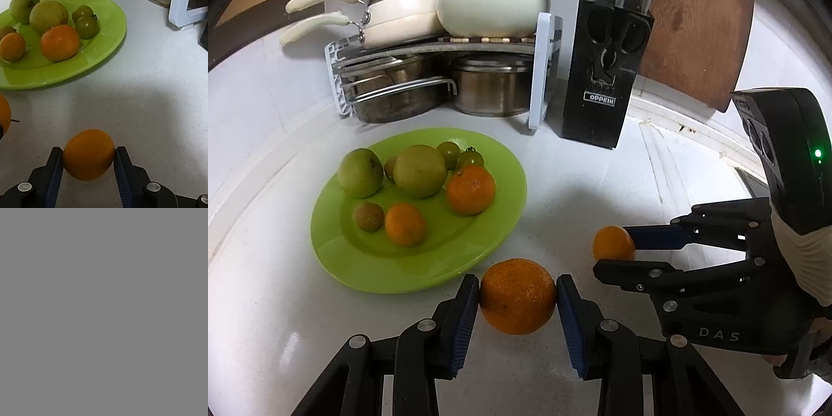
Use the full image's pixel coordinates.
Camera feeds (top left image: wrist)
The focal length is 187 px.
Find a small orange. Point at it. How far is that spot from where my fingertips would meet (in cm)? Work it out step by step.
Where the fingertips would meet: at (90, 153), depth ≈ 12.9 cm
Small orange: at (88, 154), depth ≈ 10.9 cm
Ahead = object depth - fingertip depth = 10.9 - 12.9 = -2.0 cm
Right of the fingertips ≈ -0.1 cm
Down from the fingertips ≈ -0.5 cm
Distance = sqrt(ahead^2 + right^2 + down^2) = sqrt((-2.0)^2 + (-0.1)^2 + (-0.5)^2) = 2.1 cm
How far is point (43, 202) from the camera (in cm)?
7.1
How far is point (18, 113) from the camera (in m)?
0.17
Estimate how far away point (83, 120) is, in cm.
16.2
